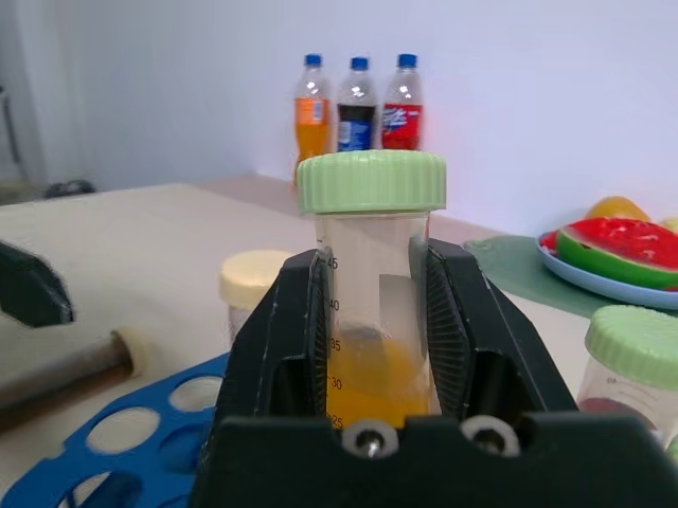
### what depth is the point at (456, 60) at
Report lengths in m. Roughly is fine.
0.63

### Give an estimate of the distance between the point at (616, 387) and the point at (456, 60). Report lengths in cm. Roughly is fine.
60

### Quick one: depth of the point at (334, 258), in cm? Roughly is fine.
9

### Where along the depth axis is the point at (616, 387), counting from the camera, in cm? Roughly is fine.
14

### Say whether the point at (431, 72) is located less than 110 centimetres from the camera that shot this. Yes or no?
Yes.

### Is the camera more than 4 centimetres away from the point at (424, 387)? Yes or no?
Yes.

